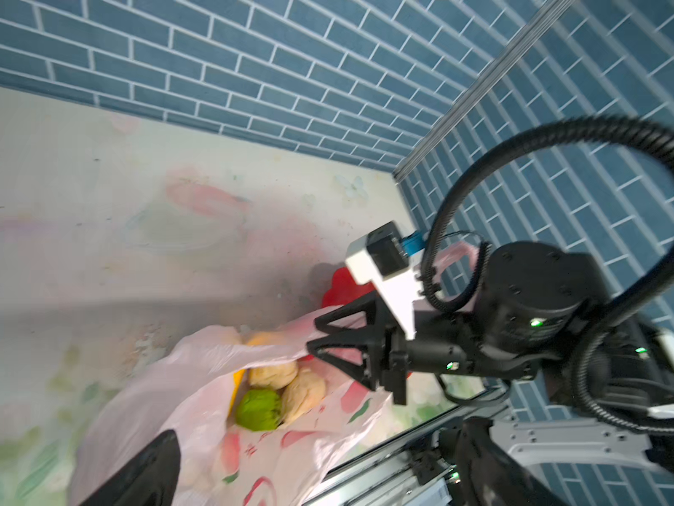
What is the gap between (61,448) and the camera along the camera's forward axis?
306 mm

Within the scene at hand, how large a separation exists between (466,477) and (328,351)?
21.3 cm

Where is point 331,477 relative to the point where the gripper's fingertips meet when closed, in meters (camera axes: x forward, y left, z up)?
(0.370, 0.002, -0.302)

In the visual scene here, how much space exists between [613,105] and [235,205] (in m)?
0.831

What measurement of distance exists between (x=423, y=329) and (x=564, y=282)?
10.6 cm

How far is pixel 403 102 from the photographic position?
85.0cm

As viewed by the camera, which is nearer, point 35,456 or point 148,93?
point 35,456

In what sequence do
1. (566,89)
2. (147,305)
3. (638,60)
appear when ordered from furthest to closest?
(566,89)
(638,60)
(147,305)

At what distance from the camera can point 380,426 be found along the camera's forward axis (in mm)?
556

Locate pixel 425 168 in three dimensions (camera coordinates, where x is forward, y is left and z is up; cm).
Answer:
(104.3, -30.6, 27.1)

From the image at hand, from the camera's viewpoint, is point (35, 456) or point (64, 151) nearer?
point (35, 456)

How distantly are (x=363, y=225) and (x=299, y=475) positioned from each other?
0.633 m

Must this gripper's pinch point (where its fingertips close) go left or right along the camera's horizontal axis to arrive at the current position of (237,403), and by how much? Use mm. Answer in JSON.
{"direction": "left", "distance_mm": 154}

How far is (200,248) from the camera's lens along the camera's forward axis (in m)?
0.527

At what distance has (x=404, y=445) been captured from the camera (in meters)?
0.563

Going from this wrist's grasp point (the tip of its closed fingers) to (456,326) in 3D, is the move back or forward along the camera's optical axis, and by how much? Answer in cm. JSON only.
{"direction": "forward", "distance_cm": 16.8}

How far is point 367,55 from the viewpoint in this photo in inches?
27.26

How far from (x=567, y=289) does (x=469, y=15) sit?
0.740 metres

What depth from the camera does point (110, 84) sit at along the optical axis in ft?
1.838

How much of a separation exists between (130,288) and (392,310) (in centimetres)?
42.4

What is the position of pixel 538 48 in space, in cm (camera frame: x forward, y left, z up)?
(78.8, -49.7, 47.1)

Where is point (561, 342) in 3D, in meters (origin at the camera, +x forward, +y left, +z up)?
(0.207, -0.157, -0.060)

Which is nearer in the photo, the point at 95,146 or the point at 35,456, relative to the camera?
the point at 35,456

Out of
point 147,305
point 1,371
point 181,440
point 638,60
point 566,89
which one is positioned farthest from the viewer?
point 566,89

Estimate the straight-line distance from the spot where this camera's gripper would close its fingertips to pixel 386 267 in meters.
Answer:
0.154

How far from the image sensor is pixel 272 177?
0.720 m

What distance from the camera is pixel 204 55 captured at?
22.65 inches
